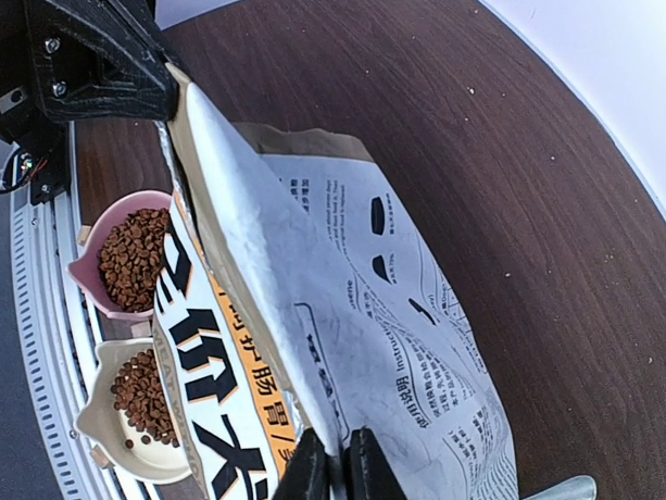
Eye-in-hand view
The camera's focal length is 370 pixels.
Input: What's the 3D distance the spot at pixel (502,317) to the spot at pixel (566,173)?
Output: 21.2 cm
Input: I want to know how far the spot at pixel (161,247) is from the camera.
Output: 31.4 cm
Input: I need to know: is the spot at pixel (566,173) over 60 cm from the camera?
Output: No
